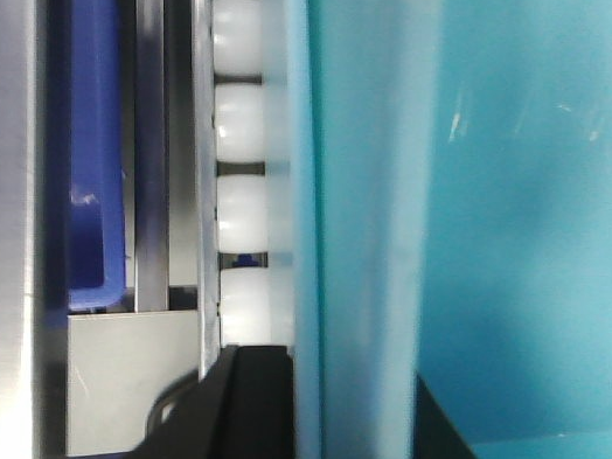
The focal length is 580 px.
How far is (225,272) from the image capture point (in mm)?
230

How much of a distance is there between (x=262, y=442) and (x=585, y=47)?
0.181 m

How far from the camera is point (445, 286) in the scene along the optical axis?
0.202m

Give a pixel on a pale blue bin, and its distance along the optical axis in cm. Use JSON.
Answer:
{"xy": [529, 193], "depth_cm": 20.1}

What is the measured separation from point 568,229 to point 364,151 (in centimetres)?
16.1

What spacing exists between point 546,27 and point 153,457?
0.186m

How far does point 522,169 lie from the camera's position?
0.200 metres

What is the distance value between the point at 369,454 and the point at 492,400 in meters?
0.155

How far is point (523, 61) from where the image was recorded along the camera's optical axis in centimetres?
19.7

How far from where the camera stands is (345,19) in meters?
0.077

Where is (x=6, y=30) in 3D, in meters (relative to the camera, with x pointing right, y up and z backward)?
(-0.105, 0.070, -0.203)

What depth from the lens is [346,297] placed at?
0.240ft

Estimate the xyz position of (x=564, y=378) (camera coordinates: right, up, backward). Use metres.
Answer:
(0.092, -0.053, -0.210)

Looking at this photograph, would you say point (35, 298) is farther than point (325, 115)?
Yes

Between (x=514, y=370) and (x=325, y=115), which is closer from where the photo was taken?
(x=325, y=115)

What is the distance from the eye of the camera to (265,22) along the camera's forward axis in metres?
0.217

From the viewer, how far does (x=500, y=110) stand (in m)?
0.198

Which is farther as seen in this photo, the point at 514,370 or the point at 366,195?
the point at 514,370
